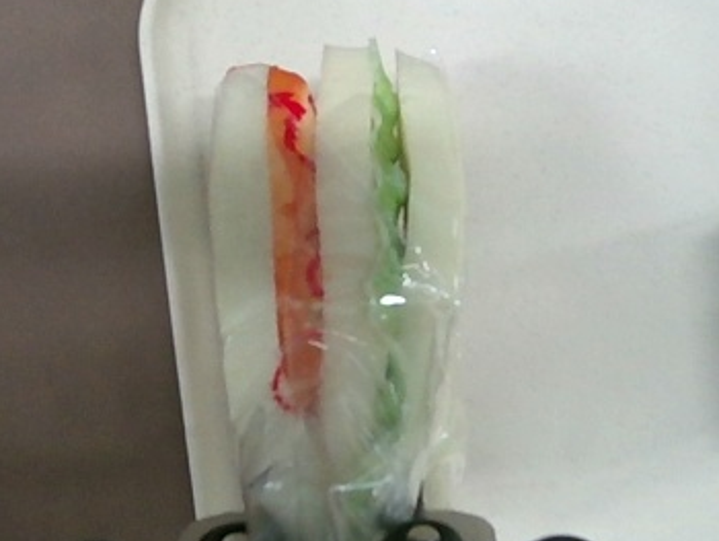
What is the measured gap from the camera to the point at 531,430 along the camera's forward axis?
26.3 cm

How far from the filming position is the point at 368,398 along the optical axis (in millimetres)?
138

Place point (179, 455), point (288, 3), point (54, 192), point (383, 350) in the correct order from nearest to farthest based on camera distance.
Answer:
1. point (383, 350)
2. point (288, 3)
3. point (54, 192)
4. point (179, 455)

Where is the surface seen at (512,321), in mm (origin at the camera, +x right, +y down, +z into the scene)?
(49, 16, 252)

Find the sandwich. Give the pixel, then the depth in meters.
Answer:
[333,260], 0.145 meters

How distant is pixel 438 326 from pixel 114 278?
13.9 centimetres

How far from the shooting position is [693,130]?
0.763ft

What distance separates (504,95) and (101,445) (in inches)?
6.68

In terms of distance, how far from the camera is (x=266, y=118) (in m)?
0.155

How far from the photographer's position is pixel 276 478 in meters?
0.136

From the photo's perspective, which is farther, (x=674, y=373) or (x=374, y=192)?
(x=674, y=373)

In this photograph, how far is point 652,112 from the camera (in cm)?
23.2

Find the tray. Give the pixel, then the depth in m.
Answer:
(648, 83), 0.229 m

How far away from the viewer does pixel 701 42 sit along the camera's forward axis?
225 mm

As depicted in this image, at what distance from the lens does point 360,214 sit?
14.6 cm

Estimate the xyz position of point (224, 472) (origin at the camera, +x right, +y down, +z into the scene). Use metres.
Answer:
(-0.042, 0.064, 0.266)

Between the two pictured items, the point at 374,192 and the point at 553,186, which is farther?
the point at 553,186

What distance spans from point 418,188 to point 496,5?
101mm
